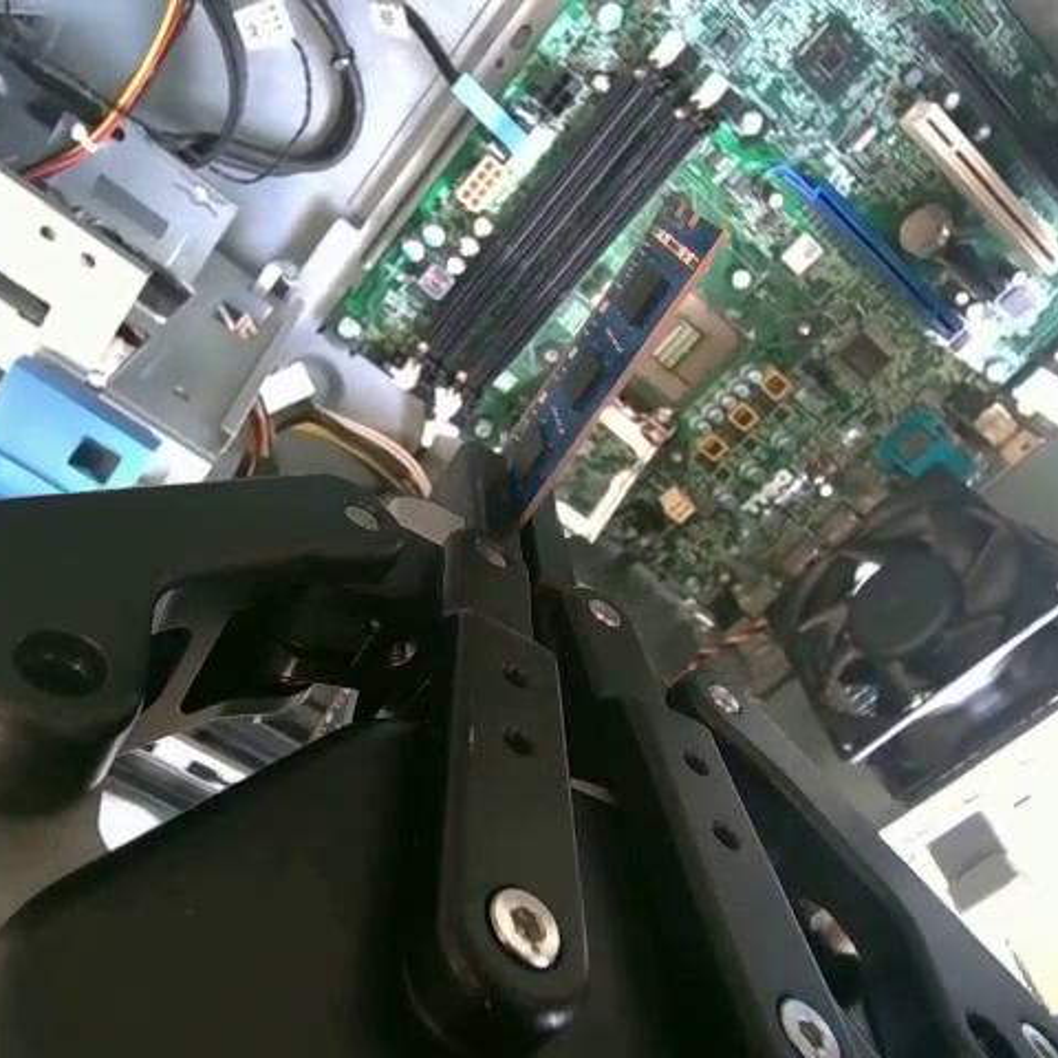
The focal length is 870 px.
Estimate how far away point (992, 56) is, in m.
0.315
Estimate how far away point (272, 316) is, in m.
0.329
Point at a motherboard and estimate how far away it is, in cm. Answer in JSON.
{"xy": [920, 203], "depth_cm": 33.9}
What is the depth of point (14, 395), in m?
0.212
